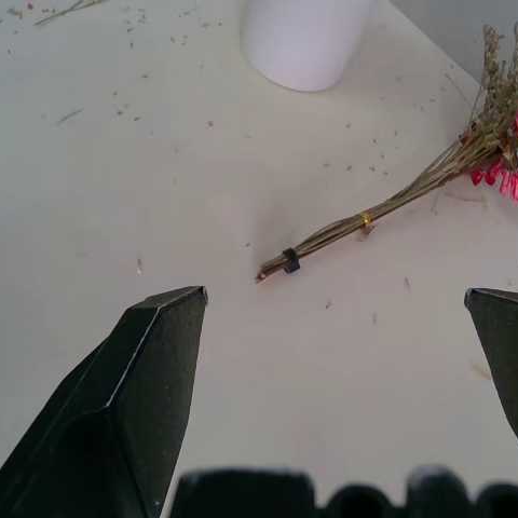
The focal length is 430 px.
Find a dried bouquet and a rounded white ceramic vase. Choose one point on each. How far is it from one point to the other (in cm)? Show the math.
Dried bouquet: pixel (504, 146), depth ≈ 25.7 cm
Rounded white ceramic vase: pixel (300, 42), depth ≈ 24.7 cm
Gap across the image ≈ 13.6 cm
Depth gap = 25.7 − 24.7 = 1.0 cm
Distance = √(gap across the image² + depth gap²) = √(13.6² + 1.0²) = 13.6 cm
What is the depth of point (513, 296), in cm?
8.9
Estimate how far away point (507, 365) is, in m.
0.09
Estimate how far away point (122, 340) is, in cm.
6.9
